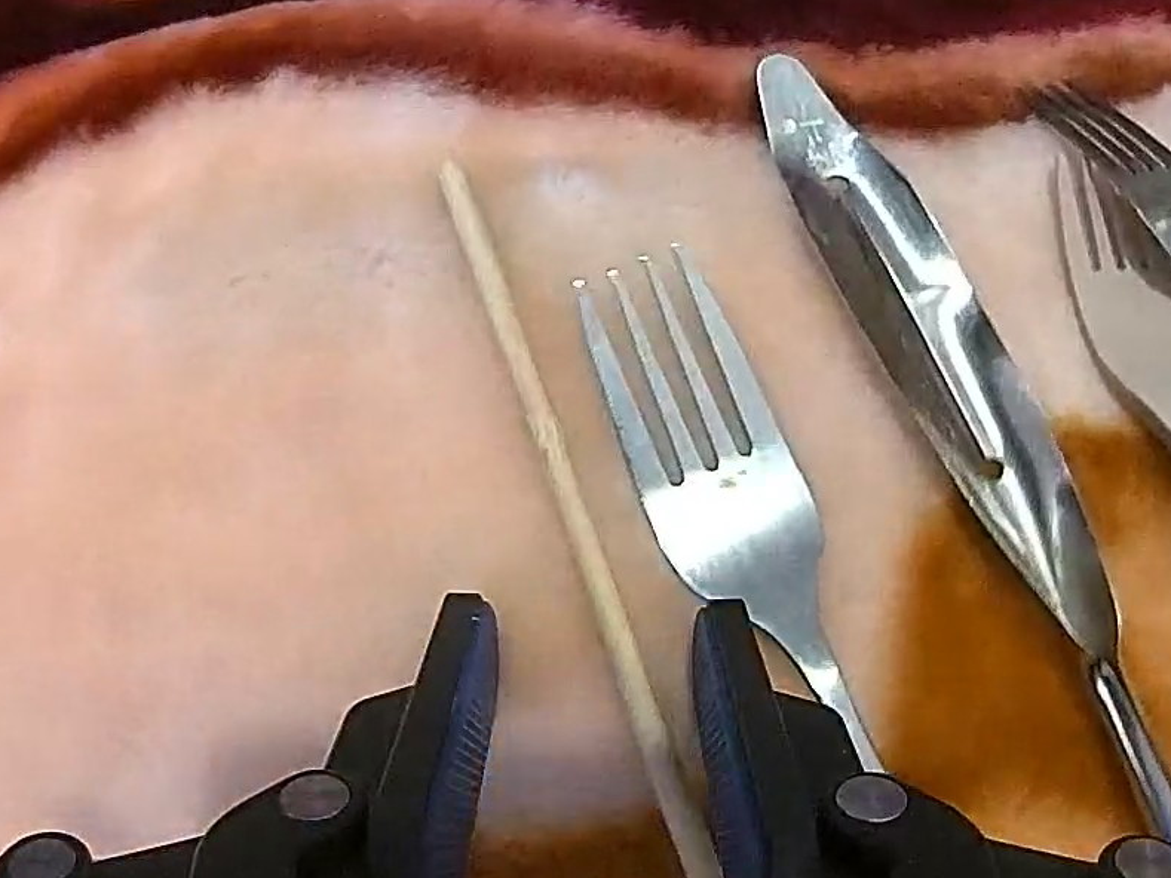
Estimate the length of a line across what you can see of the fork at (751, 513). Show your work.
True size ~ 2.4 cm
Edge pixels: (664, 553), (809, 488)
Size in pixels = sqrt((809 - 664)**2 + (553 - 488)**2) = 159 px
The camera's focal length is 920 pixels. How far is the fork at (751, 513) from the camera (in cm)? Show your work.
Distance = focal length * true size / size in pixels = 920 * 2.4 / 159 = 13.9 cm
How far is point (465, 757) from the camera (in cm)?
9.5
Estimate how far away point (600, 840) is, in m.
0.114
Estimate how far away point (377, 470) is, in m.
0.131
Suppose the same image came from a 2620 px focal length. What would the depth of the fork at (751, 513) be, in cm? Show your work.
Distance = focal length * true size / size in pixels = 2620 * 2.4 / 159 = 39.5 cm
